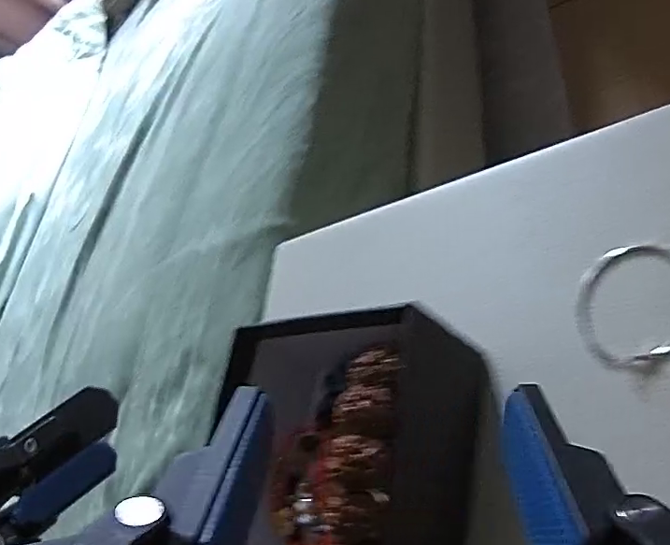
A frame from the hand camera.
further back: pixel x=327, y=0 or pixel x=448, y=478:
Pixel x=327, y=0.
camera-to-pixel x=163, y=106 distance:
28.0 inches.
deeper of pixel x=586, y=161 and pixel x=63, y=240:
Pixel x=63, y=240.
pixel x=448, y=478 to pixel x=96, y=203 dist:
25.4 inches.
